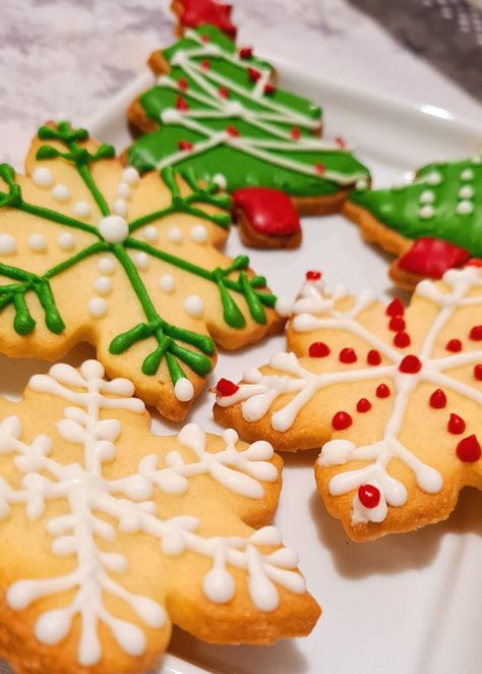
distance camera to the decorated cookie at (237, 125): 12.8 inches
